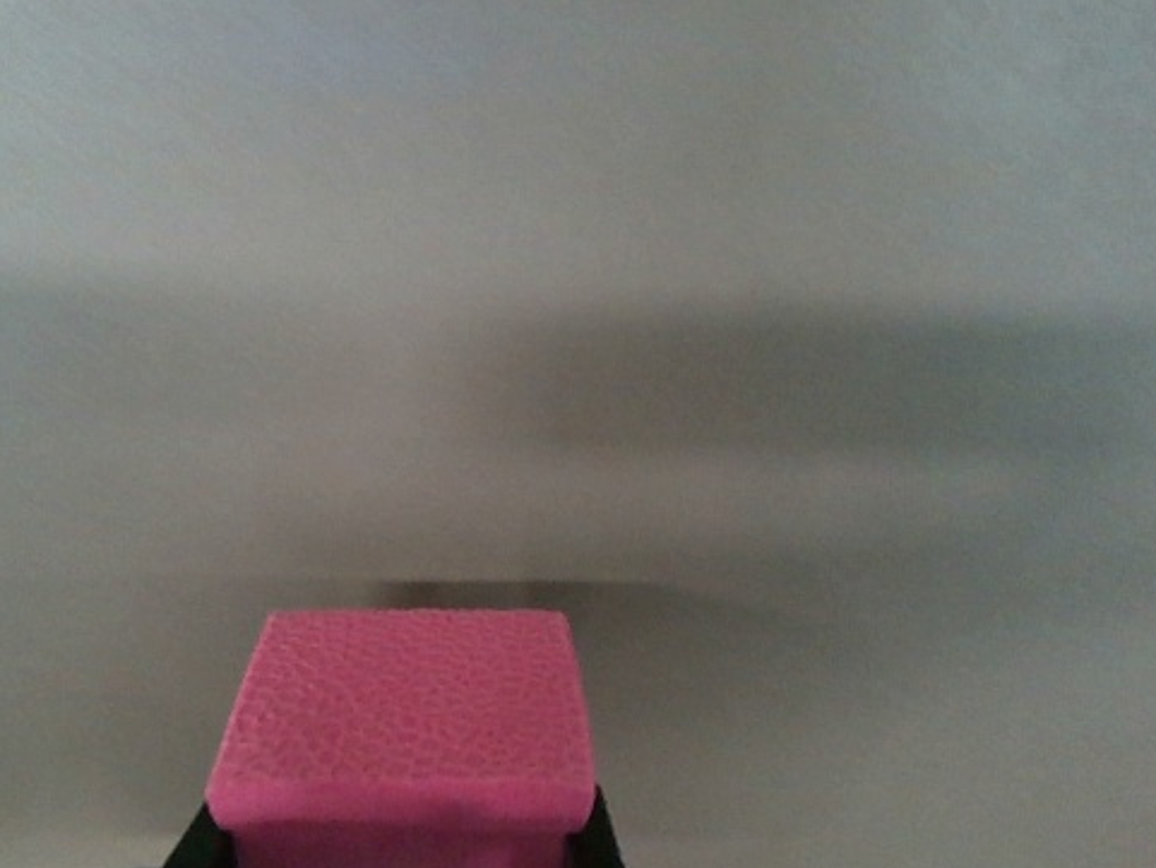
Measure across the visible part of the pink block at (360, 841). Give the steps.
Actual size ≈ 4.6 cm
Endpoints: (236, 841), (563, 841)
Size in pixels = 563 − 236 = 327 px
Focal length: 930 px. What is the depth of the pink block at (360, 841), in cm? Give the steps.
Depth = focal length × actual size / size in pixels = 930 × 4.6 / 327 = 13.1 cm
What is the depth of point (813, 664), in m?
0.226
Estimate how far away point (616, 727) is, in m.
0.230
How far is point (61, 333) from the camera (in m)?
0.194
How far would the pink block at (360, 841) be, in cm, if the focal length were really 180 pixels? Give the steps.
Depth = focal length × actual size / size in pixels = 180 × 4.6 / 327 = 2.5 cm
